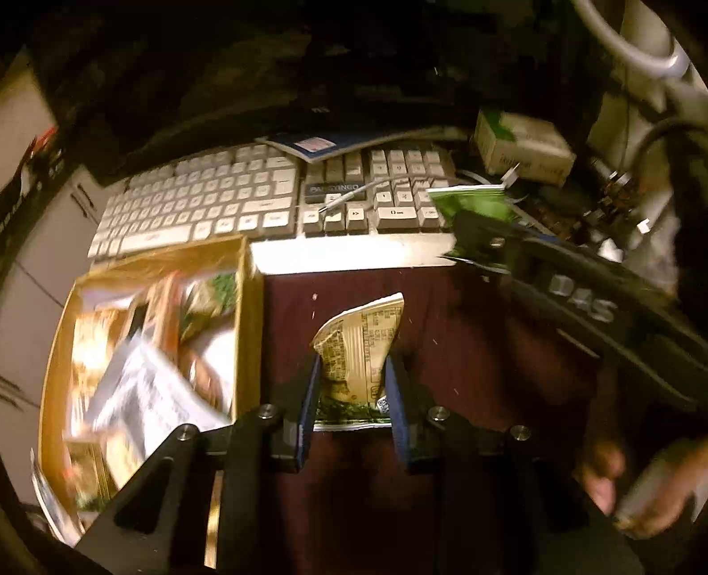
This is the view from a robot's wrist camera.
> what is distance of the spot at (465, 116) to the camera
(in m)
0.248 m.
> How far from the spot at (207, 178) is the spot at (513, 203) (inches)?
12.5 in.
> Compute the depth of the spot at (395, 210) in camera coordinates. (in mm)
220 mm.
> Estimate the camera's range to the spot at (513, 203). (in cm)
23.5 cm.
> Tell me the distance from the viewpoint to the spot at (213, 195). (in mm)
234 mm.
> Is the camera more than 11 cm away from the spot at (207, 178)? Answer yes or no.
Yes.
